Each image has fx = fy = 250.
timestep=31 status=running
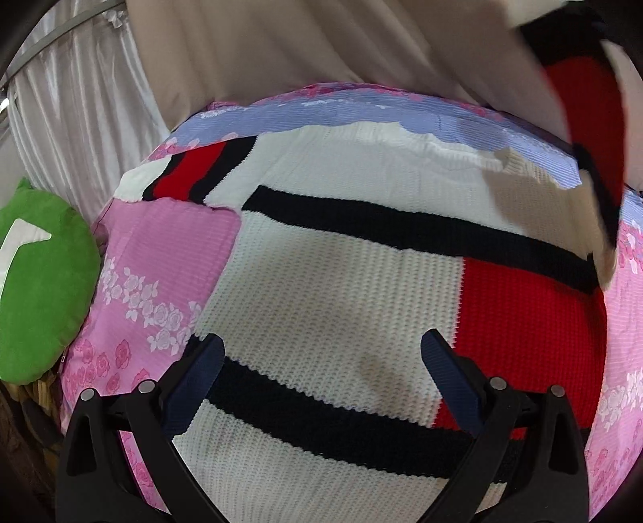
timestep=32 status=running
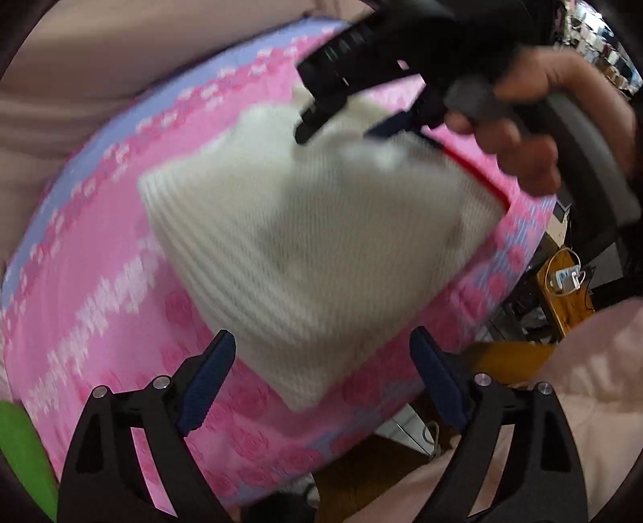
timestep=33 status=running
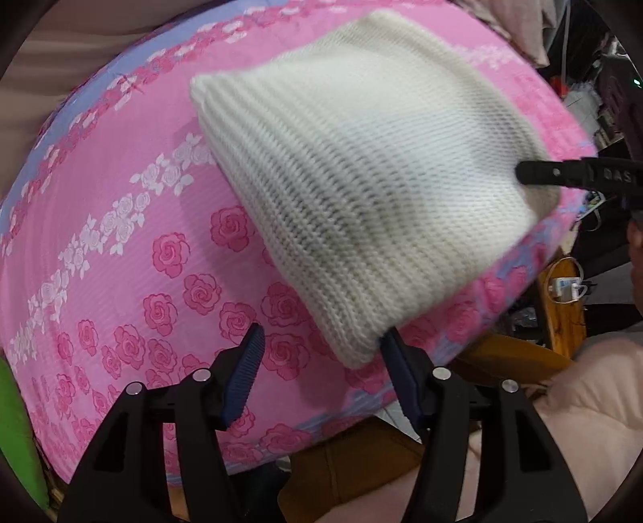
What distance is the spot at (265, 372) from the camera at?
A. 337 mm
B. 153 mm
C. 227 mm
B
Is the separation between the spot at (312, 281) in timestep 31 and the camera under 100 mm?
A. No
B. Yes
A
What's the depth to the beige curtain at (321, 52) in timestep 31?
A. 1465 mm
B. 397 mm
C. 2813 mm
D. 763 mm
B
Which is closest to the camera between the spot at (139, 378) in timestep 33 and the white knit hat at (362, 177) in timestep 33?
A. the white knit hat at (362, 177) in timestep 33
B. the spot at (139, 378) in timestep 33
A
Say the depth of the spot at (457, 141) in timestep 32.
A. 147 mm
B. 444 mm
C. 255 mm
C
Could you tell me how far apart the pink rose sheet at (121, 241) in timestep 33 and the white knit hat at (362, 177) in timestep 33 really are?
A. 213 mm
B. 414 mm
A
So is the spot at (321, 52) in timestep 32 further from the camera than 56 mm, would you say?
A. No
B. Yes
B
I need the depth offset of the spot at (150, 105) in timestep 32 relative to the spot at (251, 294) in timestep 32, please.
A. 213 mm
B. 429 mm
A
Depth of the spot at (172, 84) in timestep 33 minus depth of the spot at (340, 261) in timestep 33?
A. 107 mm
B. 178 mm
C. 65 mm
A
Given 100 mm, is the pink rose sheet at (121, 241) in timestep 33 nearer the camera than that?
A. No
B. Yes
A
